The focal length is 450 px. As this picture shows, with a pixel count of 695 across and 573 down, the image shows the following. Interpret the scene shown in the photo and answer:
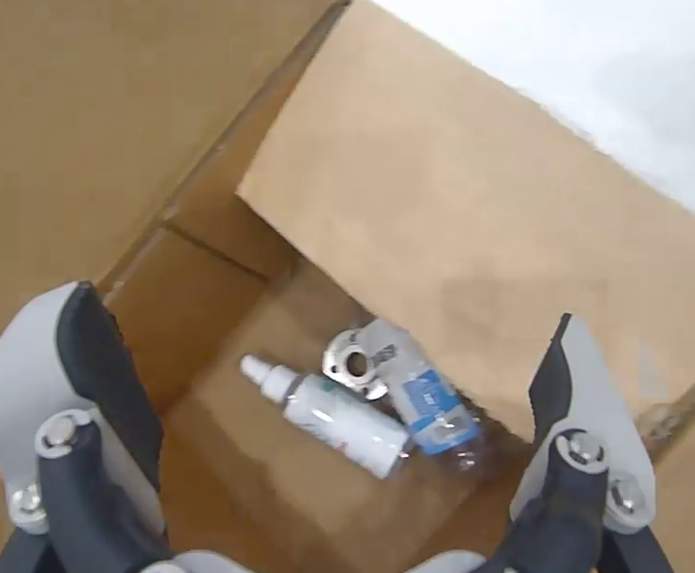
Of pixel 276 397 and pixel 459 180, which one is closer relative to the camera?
pixel 459 180

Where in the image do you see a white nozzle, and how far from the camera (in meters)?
[332,413], 0.301 meters

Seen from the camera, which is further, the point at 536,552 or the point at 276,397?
the point at 276,397

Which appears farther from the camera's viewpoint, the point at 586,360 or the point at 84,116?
the point at 84,116

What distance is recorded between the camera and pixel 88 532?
0.211ft

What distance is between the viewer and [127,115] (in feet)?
0.620

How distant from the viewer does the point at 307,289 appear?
37.1cm

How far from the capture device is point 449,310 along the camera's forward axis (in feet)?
0.733

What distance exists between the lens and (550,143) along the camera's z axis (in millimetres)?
206

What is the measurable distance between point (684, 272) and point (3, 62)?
0.271 m

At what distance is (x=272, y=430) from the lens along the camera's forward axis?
0.358m

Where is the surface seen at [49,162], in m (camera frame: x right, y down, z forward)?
(-0.121, -0.050, 0.177)

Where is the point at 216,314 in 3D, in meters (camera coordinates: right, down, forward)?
(-0.097, 0.021, 0.334)

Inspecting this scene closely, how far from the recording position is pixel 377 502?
0.333 metres

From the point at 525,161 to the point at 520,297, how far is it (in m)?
0.062

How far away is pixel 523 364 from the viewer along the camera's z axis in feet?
0.692

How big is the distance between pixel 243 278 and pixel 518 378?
0.660 ft

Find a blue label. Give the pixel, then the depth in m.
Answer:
(431, 410), 0.281 m

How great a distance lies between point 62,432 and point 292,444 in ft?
0.968
